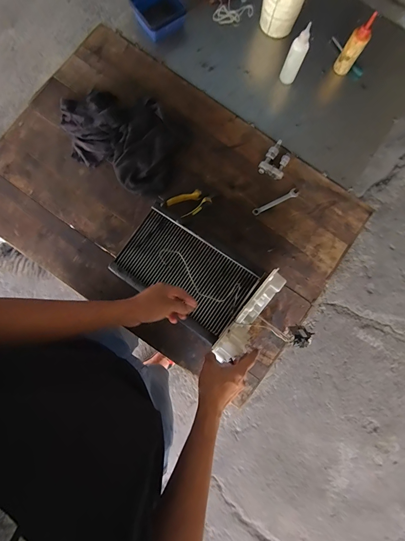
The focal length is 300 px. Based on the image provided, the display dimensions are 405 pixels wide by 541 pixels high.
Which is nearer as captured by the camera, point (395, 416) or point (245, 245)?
point (245, 245)

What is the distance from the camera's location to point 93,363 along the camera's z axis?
41.2 centimetres

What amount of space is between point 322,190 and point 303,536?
1497 mm

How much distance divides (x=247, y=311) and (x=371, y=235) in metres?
1.251

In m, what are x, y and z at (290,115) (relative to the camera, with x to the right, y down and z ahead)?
(0.233, -0.410, 0.788)

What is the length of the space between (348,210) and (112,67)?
71.9 cm

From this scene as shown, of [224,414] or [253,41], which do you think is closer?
[253,41]

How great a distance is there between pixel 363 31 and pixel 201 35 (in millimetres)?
394

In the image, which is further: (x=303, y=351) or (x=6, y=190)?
(x=303, y=351)

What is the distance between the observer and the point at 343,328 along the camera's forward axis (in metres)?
1.476

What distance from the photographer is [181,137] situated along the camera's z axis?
0.749m

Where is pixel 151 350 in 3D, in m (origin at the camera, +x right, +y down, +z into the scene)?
(-0.242, 0.376, 1.407)

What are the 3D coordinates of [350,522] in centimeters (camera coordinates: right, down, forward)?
(66.4, 112.9, 133.6)

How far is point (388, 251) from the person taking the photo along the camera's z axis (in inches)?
60.53

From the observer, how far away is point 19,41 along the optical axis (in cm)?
154.0

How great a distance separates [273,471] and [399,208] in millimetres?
1442

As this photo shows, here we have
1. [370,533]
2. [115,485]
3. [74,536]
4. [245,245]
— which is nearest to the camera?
[74,536]

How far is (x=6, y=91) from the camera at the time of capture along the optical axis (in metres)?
1.575

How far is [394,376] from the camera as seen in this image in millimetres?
1457

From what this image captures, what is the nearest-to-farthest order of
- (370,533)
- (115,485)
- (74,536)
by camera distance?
(74,536)
(115,485)
(370,533)

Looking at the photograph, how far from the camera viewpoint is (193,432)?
1.571 feet

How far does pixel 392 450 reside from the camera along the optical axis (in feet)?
4.588

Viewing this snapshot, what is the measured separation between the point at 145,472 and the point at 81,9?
214.0cm
